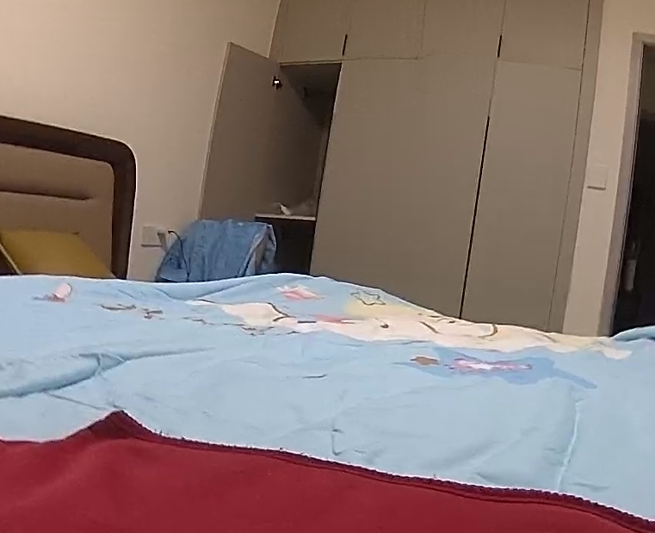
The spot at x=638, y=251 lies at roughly 4.08 m from the camera.
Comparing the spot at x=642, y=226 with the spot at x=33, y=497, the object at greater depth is the spot at x=642, y=226.
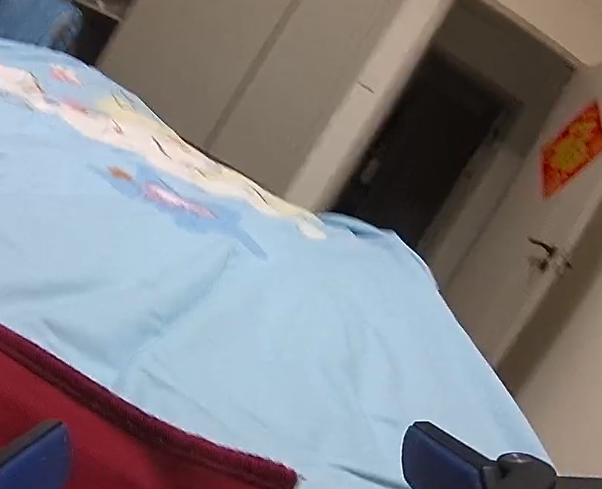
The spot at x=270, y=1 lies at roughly 2.85 m from the camera.
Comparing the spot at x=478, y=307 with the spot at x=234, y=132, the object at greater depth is the spot at x=234, y=132.
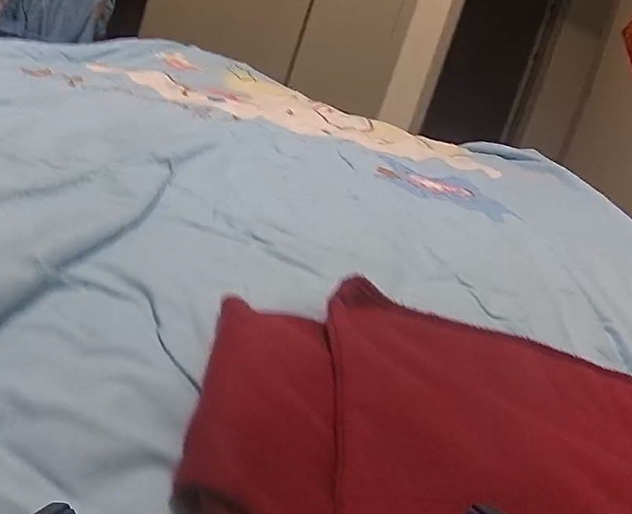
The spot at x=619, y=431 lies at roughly 0.32 m from the camera.
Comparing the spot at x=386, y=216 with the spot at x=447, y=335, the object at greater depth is the spot at x=386, y=216.
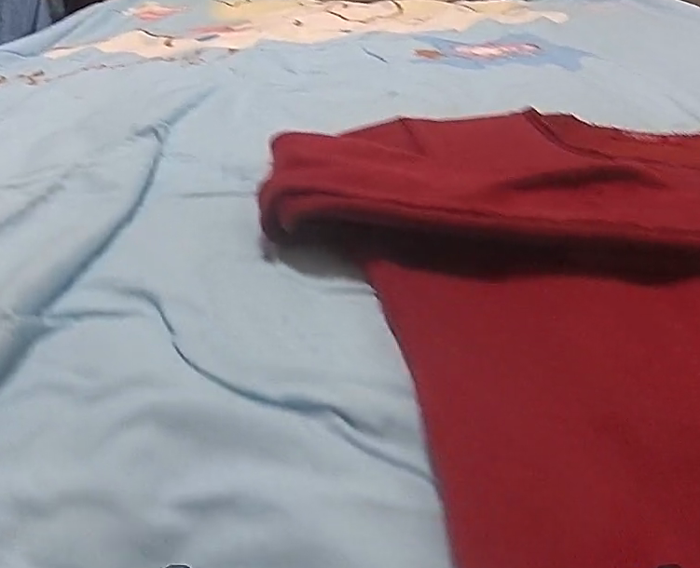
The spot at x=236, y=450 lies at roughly 0.20 m from the camera.
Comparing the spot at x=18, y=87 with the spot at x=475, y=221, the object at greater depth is the spot at x=18, y=87.
